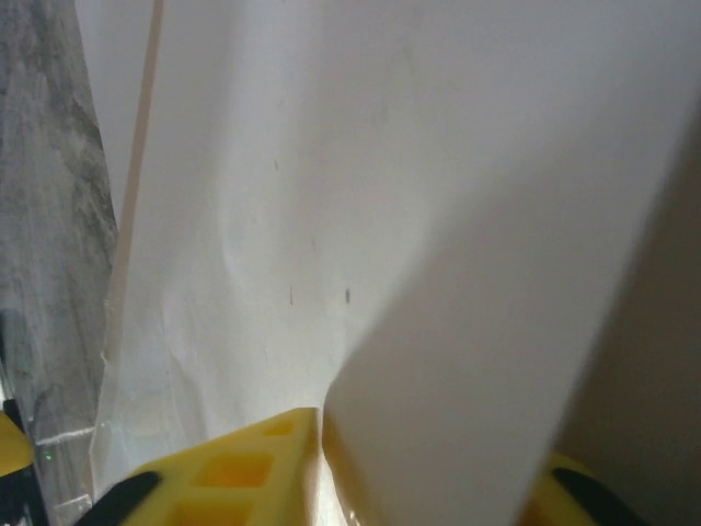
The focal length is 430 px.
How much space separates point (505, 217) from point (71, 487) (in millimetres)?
372

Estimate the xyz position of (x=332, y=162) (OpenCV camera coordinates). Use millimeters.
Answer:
(-5, -26, 112)

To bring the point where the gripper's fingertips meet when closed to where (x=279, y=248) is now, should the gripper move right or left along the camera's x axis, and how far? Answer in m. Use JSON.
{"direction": "left", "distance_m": 0.023}

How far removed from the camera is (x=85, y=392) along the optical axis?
0.279 metres

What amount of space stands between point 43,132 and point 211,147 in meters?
0.287

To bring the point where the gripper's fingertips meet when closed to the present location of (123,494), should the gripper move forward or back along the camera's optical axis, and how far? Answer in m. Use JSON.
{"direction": "back", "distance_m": 0.035}

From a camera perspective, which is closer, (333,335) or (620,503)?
(620,503)

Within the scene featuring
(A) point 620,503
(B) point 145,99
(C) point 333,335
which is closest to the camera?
(A) point 620,503

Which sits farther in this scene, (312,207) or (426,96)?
(312,207)

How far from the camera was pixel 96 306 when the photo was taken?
0.848ft

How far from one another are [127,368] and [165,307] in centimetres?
6.2

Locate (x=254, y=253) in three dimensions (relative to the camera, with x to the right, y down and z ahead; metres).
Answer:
(-0.031, -0.003, 0.137)

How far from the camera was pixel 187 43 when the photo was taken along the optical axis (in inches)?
6.60

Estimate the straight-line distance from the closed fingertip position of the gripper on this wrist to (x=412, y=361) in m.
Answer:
0.019

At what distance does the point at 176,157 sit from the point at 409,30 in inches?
4.65

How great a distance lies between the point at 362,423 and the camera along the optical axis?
0.341ft

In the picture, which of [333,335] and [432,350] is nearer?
[432,350]

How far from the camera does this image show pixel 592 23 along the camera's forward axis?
0.225ft

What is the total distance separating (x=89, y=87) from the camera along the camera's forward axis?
0.859 ft

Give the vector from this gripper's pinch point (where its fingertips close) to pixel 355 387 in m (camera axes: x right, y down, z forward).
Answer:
(0.000, -0.005, 0.013)

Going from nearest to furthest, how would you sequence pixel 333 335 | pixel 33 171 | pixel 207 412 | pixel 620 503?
1. pixel 620 503
2. pixel 333 335
3. pixel 207 412
4. pixel 33 171

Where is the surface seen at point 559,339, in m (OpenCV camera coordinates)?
(0.036, 0.013, 0.073)

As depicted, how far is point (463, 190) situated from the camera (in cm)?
8.5

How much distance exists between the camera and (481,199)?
8.3 centimetres

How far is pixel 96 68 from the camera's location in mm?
249

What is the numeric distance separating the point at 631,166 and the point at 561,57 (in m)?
0.022

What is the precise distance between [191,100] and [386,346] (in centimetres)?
12.8
